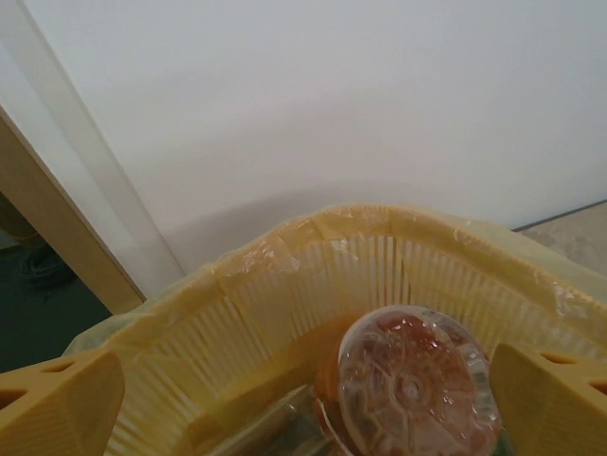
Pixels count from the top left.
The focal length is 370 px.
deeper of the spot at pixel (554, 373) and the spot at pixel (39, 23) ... The spot at pixel (39, 23).
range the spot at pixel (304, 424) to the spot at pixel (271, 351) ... 3.8 inches.
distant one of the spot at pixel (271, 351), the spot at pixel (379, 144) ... The spot at pixel (379, 144).
